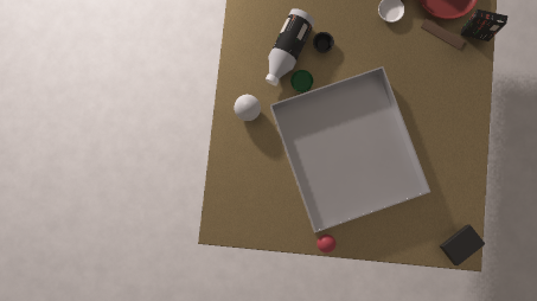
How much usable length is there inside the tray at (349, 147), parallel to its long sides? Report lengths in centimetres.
roughly 30.3 centimetres
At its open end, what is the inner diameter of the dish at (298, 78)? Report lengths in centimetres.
roughly 5.2 centimetres
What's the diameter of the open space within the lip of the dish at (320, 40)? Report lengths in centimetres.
roughly 4.2 centimetres
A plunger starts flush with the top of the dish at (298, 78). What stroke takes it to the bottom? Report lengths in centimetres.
roughly 1.1 centimetres
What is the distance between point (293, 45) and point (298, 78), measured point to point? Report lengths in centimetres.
roughly 8.2 centimetres
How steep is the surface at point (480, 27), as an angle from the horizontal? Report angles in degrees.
roughly 90°
